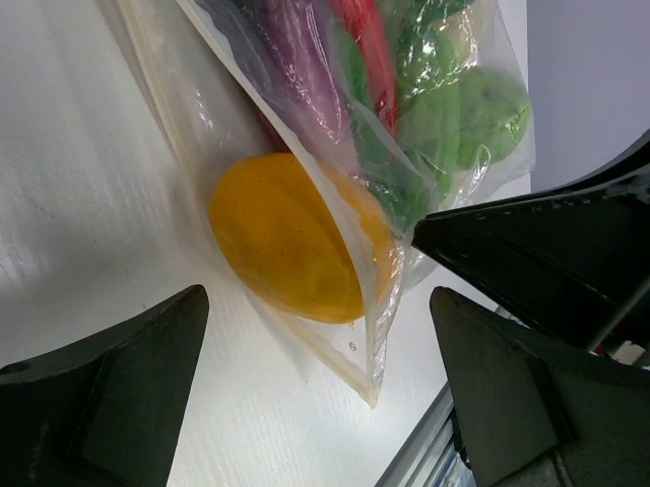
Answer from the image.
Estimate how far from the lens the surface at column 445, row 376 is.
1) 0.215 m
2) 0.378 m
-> 2)
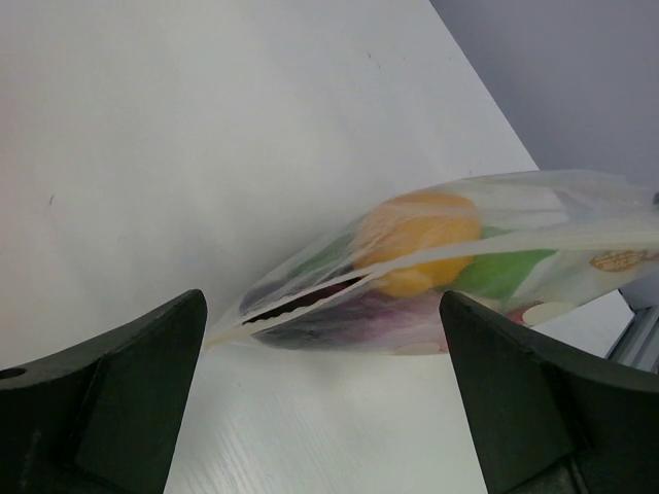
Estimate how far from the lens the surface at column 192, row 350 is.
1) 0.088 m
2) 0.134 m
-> 2)
